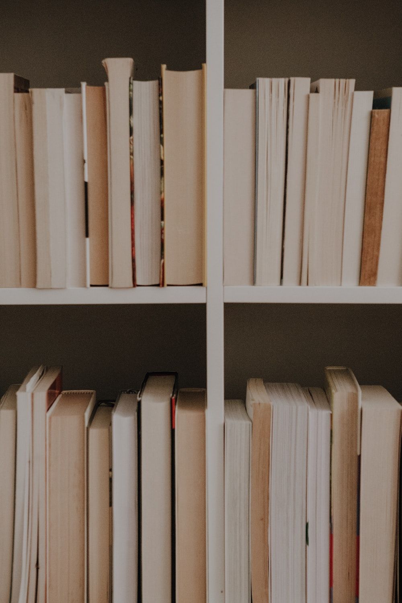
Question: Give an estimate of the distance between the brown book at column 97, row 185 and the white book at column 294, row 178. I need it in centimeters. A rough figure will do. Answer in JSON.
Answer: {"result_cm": 20}

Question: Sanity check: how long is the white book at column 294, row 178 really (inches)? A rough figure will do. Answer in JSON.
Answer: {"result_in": 8}

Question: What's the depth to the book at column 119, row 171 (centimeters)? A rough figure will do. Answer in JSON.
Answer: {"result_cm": 64}

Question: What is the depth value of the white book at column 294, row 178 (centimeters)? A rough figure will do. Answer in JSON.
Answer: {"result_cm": 65}

